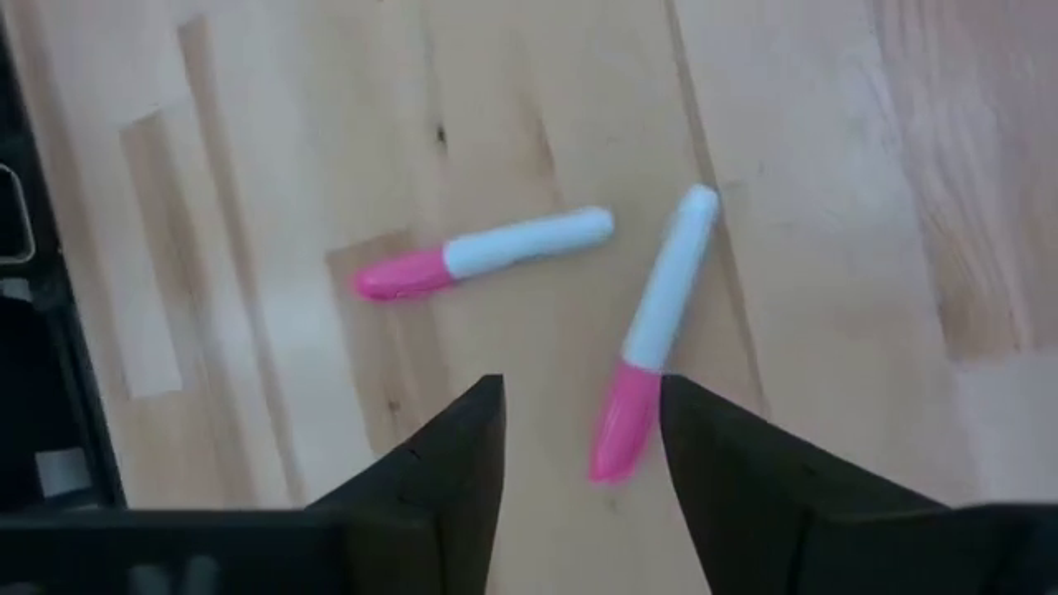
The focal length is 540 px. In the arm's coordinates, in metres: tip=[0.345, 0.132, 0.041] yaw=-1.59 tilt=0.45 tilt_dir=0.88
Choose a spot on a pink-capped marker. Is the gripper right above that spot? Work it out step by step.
Pink-capped marker: pixel (630, 414)
Spot straight below the gripper: (624, 354)
Gap right in the picture ≈ 0.002 m
Gap up in the picture ≈ -0.017 m
Picture right, in the arm's axes = (cos(yaw), sin(yaw)) = (cos(-1.59), sin(-1.59)) = (-0.019, -1.000)
Picture up, in the arm's axes = (-sin(yaw), cos(yaw)) = (1.000, -0.019)
Move = gap right · picture right + gap up · picture up = 0.002 · (-0.019, -1.000) + (-0.017) · (1.000, -0.019) = (-0.017, -0.002) m
Target = tip + move = (0.345, 0.132) + (-0.017, -0.002) = (0.328, 0.130) m
Length of the move = √((-0.017)² + (-0.002)²) = 0.017 m
Lined up (within 0.02 m)? 0.017 < 0.02, so yes
